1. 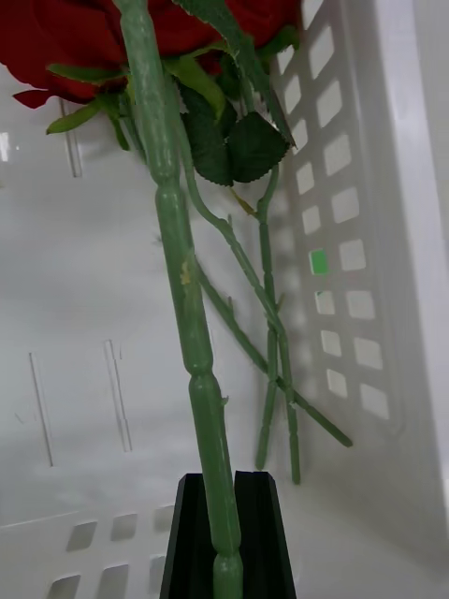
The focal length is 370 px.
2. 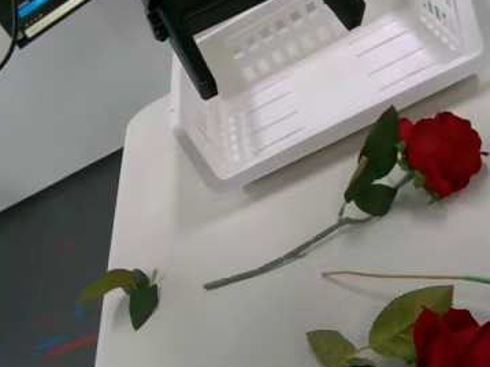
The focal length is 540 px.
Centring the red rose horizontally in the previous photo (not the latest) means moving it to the right.
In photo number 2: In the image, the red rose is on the right.
